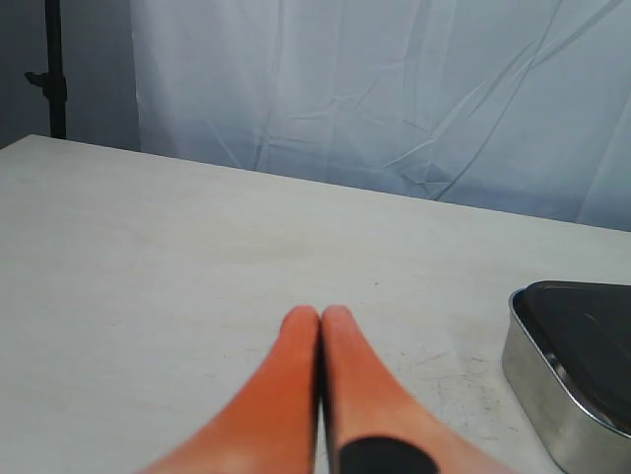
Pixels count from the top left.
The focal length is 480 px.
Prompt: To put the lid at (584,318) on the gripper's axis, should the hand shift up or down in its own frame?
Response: Move the gripper down.

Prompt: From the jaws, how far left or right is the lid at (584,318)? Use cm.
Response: Best guess: 20.0 centimeters right.

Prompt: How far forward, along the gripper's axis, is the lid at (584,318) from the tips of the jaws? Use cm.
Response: It's 21.6 centimeters.

